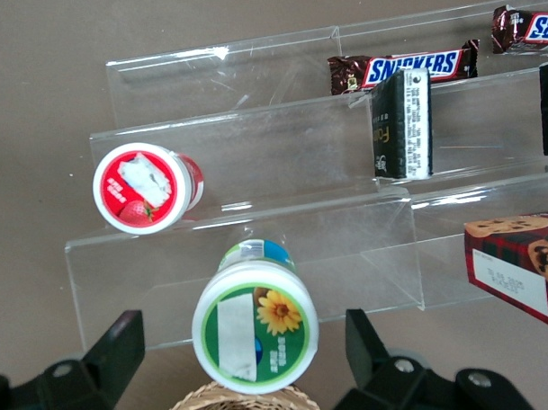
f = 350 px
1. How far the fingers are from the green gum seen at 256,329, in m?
0.013 meters
